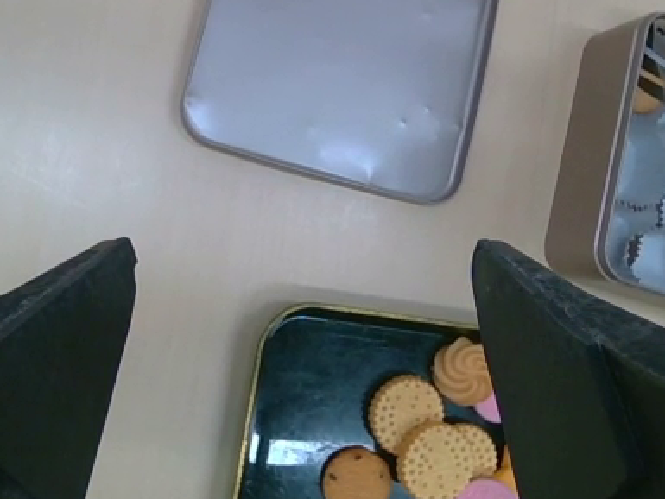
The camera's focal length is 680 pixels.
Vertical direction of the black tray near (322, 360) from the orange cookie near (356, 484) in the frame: up
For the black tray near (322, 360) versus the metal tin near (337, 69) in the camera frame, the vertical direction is down.
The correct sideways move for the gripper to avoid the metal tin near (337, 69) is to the left.
